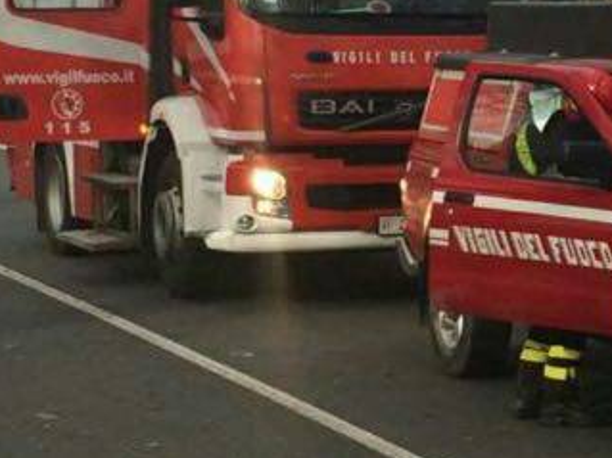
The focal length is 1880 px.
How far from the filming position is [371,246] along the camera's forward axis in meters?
11.9

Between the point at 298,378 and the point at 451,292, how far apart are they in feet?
3.28

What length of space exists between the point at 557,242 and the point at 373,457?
50.6 inches

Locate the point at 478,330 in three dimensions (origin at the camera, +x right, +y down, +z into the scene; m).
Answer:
(0.84, 0.50, 9.15)

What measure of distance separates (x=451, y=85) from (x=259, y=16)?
2220 millimetres

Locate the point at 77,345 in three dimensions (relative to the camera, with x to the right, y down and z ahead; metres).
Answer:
(-1.28, 0.65, 10.53)

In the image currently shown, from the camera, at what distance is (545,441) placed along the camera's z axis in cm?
788

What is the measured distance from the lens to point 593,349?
894 cm

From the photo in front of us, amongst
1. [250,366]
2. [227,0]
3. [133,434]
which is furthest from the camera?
[227,0]

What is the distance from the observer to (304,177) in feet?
38.5

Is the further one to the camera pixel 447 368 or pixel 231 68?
pixel 231 68

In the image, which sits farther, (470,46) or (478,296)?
(470,46)

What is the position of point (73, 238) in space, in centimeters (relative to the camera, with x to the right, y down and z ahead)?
(-170, 7, 1375)

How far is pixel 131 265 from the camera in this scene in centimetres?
1442

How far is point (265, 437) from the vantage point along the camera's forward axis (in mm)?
7950

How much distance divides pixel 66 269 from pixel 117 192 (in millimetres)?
756

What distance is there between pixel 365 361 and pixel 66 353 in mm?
1654

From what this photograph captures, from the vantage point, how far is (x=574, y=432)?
26.5 ft

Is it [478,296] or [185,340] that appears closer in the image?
[478,296]

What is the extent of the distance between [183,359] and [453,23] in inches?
129

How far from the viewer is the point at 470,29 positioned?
39.7 feet

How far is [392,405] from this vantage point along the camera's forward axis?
8.71 meters

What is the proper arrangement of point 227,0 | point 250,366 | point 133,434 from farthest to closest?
point 227,0 → point 250,366 → point 133,434
